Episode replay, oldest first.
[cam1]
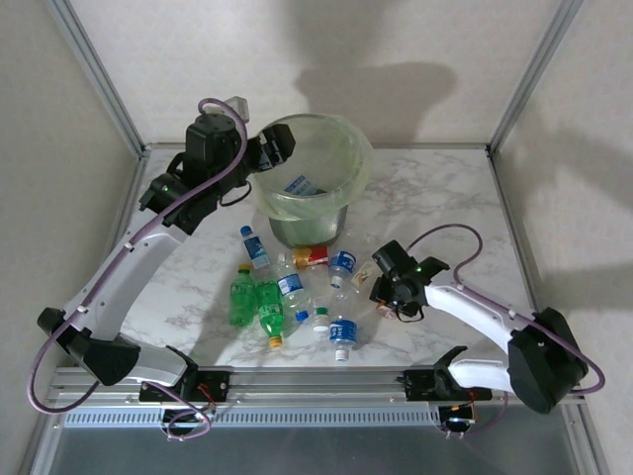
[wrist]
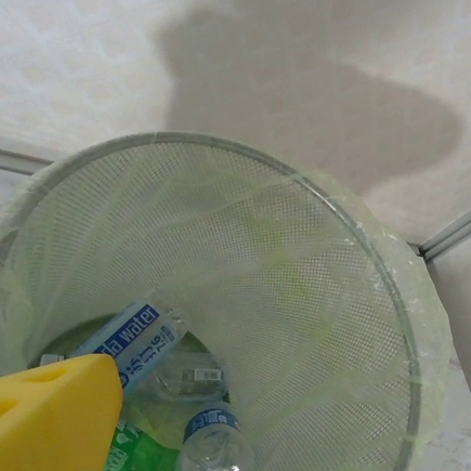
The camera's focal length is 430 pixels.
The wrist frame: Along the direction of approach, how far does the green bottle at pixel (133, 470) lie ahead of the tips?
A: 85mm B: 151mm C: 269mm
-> B
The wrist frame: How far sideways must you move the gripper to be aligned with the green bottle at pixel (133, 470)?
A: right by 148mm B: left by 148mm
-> B
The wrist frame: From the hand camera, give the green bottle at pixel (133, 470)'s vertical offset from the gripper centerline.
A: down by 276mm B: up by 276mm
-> A
